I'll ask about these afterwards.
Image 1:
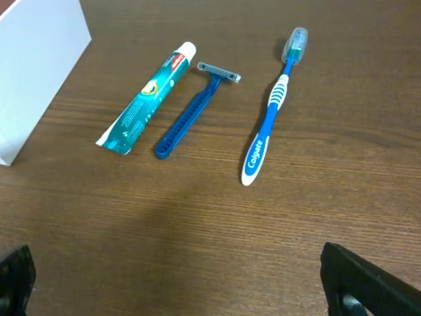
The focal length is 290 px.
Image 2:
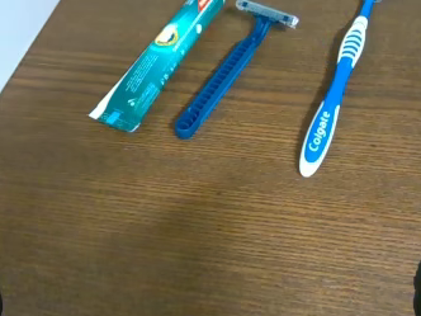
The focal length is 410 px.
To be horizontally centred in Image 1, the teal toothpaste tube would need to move right.
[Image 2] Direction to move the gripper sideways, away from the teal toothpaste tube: right.
